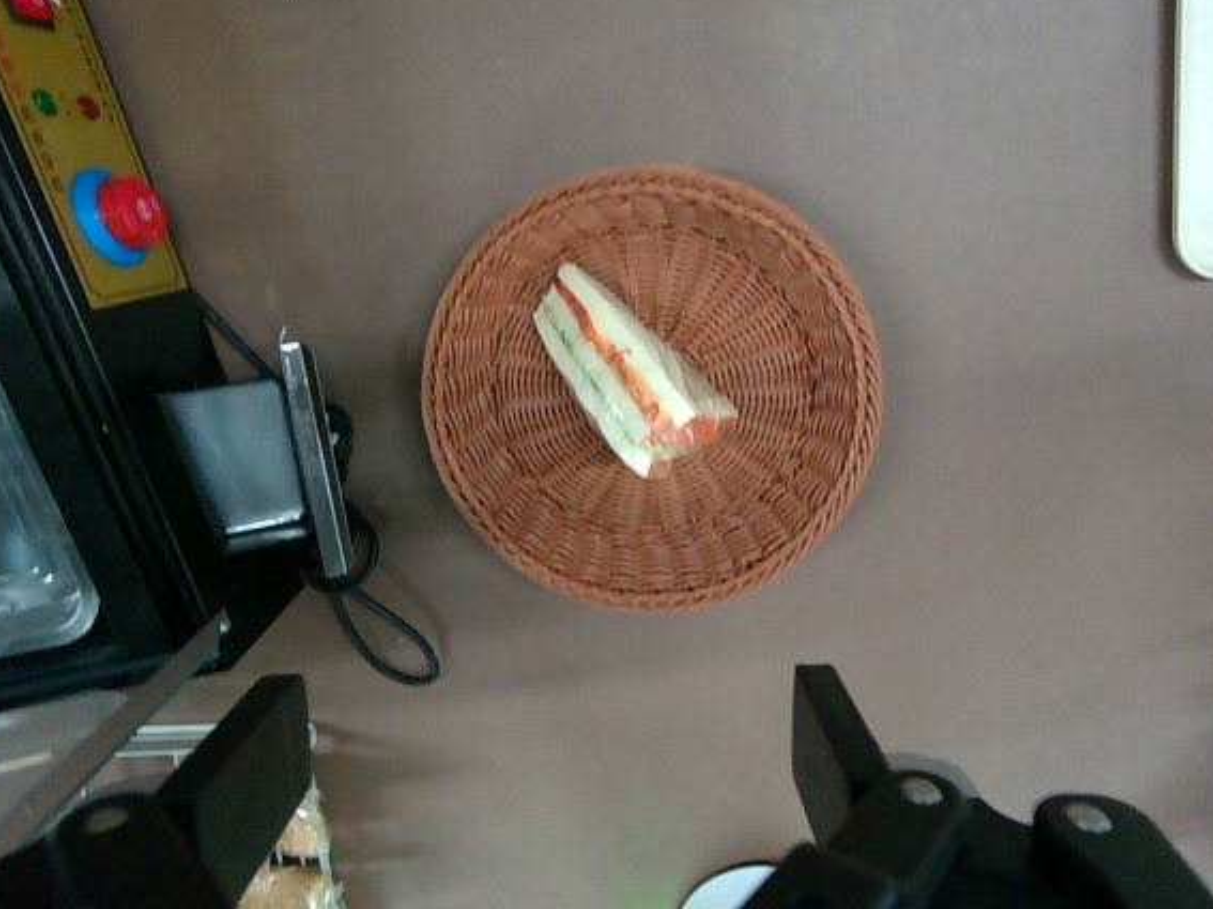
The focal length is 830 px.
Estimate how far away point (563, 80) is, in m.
0.528
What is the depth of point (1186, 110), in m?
0.527
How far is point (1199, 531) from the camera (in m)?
0.608
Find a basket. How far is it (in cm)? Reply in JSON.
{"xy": [709, 257], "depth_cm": 54.3}
